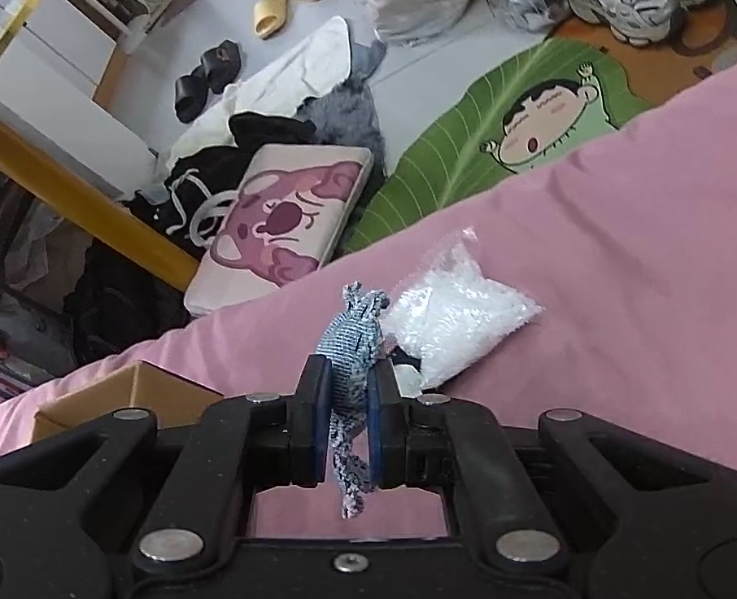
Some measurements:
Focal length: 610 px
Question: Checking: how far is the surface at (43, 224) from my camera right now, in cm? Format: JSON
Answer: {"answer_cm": 149}

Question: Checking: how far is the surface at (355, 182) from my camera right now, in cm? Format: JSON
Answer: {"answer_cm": 108}

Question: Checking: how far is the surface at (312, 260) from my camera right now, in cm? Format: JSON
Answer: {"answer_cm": 102}

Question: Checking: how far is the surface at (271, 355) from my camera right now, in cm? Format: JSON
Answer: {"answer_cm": 41}

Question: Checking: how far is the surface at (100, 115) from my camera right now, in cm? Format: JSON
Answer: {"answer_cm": 160}

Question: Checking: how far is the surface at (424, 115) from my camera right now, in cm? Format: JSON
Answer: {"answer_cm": 114}

